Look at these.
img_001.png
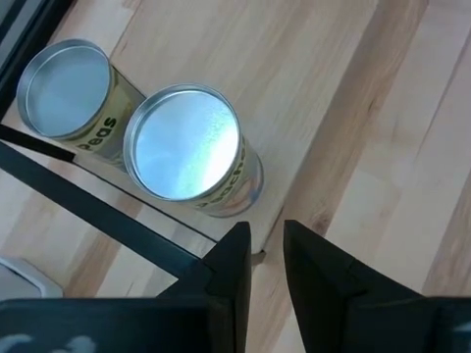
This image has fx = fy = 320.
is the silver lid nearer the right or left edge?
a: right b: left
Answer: b
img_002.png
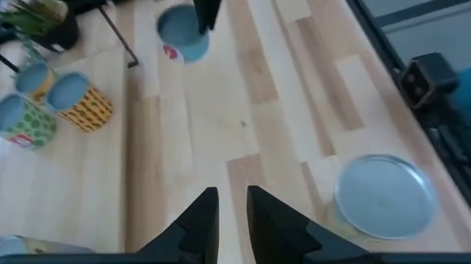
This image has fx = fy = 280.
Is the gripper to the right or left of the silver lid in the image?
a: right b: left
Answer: b
